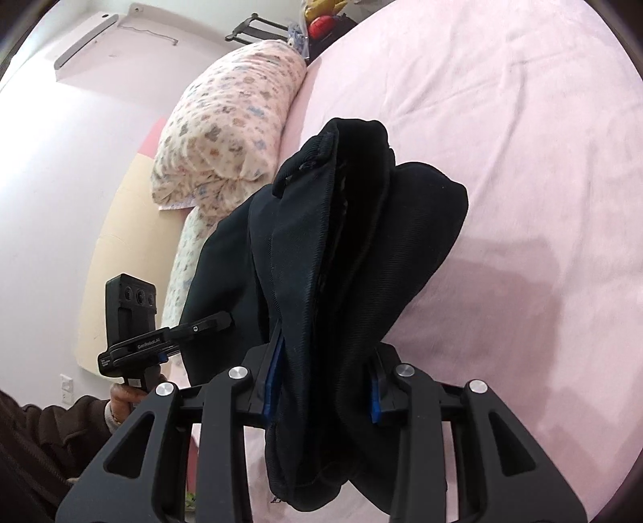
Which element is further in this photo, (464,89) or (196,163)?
(196,163)

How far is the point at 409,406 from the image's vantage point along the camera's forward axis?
0.201 ft

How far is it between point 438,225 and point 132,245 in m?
1.320

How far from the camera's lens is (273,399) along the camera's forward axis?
7.5 centimetres

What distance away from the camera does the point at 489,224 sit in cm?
16.5

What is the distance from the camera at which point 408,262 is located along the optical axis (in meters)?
0.085

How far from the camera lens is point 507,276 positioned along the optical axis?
14.4 centimetres

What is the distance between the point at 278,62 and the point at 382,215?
856 mm

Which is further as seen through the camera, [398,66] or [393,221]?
[398,66]

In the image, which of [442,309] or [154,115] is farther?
[154,115]

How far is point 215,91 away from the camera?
513 mm

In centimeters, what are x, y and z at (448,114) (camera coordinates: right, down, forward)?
(14.8, -17.0, 22.0)

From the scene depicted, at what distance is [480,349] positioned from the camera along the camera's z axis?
146 mm

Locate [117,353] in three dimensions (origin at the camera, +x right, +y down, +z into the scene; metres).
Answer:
(-0.200, 0.089, 0.169)

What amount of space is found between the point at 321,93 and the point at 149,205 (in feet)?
3.336

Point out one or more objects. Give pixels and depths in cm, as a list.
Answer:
- floral quilt roll (224,133): 48.3 cm

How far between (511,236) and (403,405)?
0.159m

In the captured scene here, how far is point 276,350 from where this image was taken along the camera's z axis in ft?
0.311
